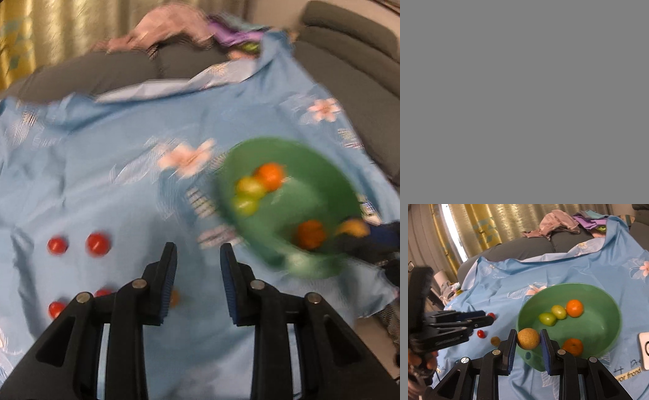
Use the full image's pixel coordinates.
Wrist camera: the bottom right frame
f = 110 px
Input: How far is point (596,346) away from the flowered blue cloth located at (589,269)?
Output: About 37.3 centimetres.
Input: Which is farther out, the grey sofa located at (529,250) or point (481,349)?
Output: The grey sofa located at (529,250).
Input: What's the camera depth reading for point (559,260)?
Output: About 55.1 centimetres.
Input: What's the spatial distance between point (559,260) and the grey sofa located at (529,250)?
Output: About 19.0 centimetres.
Input: What is the direct line distance between point (581,297) and point (576,388)?
Output: About 24.5 centimetres.
Input: Let me know the depth of the flowered blue cloth located at (589,269).
Output: About 41.7 centimetres.
Input: Can you measure point (482,300) to point (520,354)?
Output: About 35.2 centimetres.
Input: Please identify which of point (581,297) and point (482,300) is nearest the camera.
Output: Point (581,297).
